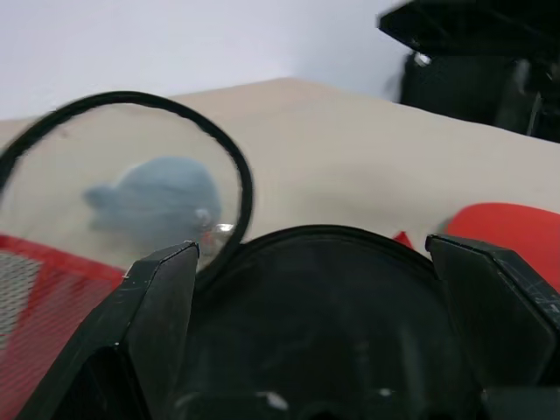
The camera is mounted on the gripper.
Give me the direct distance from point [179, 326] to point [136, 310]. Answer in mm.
22 mm
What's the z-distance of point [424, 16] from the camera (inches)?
6.6 in
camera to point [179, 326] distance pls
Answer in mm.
83 mm
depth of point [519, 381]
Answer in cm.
6.5 cm
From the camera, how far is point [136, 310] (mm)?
64 mm
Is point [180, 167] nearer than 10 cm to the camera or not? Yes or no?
no
